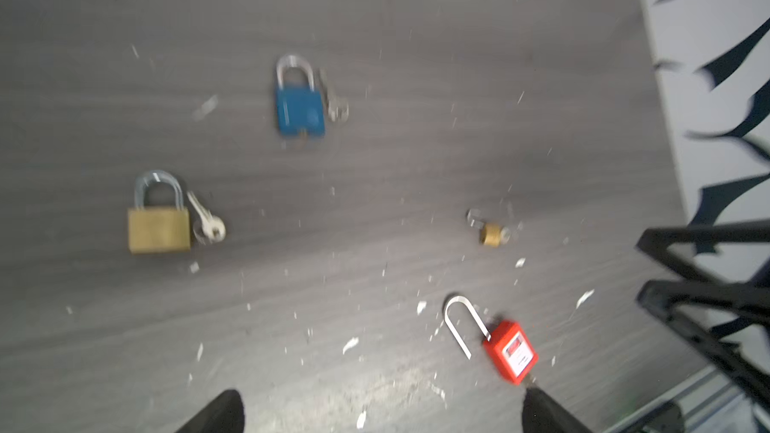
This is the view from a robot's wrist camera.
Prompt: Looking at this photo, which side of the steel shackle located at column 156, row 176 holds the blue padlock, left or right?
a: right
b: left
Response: a

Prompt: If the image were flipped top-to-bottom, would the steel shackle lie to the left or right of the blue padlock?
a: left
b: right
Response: a

